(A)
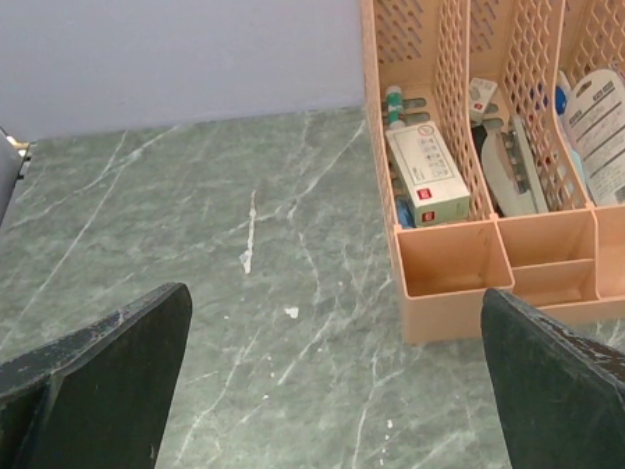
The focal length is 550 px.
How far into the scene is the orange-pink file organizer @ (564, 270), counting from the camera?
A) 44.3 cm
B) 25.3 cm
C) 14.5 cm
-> A
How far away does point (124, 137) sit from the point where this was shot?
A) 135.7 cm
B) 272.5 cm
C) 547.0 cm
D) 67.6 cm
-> D
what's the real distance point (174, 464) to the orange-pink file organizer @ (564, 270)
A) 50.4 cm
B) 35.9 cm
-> B
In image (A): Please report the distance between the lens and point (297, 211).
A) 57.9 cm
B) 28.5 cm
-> A
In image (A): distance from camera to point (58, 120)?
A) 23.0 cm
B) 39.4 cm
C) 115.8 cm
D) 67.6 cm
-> D
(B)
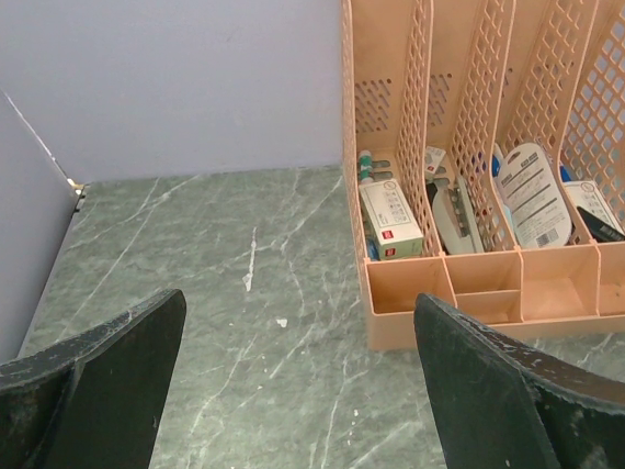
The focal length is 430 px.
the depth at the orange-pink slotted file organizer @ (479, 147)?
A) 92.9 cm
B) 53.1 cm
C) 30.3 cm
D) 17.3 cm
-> B
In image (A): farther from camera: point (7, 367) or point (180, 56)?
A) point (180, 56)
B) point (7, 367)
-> A
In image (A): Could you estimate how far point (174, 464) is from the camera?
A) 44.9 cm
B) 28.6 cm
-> A
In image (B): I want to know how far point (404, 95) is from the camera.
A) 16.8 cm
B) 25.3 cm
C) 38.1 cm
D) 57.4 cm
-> D
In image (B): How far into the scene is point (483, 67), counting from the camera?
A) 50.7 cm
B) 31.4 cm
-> A
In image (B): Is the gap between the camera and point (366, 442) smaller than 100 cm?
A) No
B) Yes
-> B
